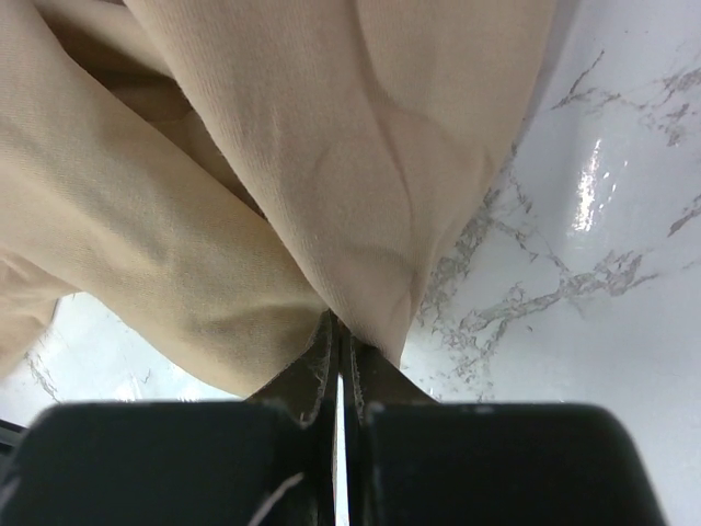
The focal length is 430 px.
Question: What's the depth of pixel (610, 274) in this frame?
[A] 24.0 centimeters [B] 12.7 centimeters [C] 6.8 centimeters
Answer: [B]

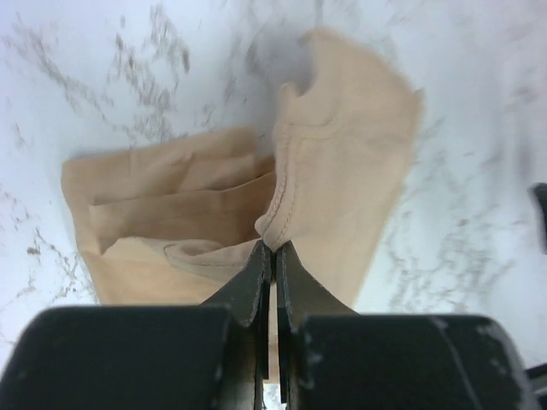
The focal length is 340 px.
Question: What's the depth of pixel (18, 99) in this frame?
[A] 19.1 centimeters [B] 13.0 centimeters [C] 8.8 centimeters [D] 28.0 centimeters
Answer: [D]

